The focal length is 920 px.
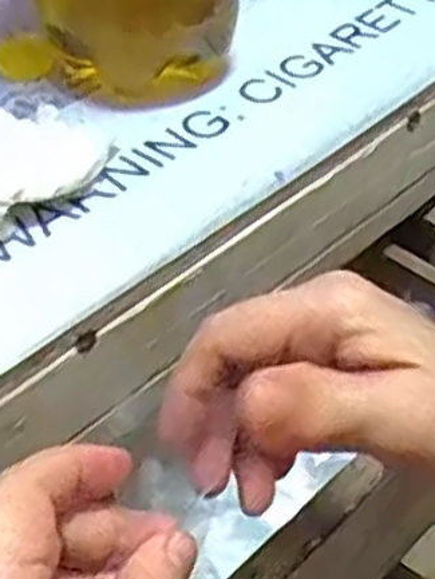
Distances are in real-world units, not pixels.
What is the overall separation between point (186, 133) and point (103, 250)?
0.086 meters

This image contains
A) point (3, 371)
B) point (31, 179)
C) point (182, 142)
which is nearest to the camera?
point (3, 371)

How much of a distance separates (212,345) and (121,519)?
0.191ft

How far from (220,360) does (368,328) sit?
46 mm

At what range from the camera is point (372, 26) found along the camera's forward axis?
1.563 ft

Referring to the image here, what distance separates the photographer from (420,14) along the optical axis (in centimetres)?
48.6

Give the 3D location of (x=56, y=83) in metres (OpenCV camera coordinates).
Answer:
(-0.078, -0.100, 0.450)

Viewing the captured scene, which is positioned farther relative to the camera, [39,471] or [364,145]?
[364,145]

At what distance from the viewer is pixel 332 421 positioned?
0.769 feet

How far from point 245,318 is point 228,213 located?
0.108m

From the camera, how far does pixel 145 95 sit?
17.11 inches

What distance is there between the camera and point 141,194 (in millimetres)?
386

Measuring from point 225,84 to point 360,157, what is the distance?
74mm

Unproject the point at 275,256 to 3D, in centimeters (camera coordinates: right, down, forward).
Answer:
(2.6, -1.5, 41.8)

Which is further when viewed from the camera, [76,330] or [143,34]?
[143,34]

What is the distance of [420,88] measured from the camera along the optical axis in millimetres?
441

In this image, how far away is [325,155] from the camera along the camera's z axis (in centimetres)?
41.0

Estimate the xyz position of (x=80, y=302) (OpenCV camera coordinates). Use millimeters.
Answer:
(-52, 5, 346)

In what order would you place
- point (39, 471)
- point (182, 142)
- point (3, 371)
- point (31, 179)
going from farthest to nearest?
point (182, 142)
point (31, 179)
point (3, 371)
point (39, 471)

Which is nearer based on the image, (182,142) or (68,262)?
(68,262)

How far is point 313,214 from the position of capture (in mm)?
427

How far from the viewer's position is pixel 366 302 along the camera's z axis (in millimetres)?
271

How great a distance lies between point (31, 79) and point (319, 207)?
0.154 metres
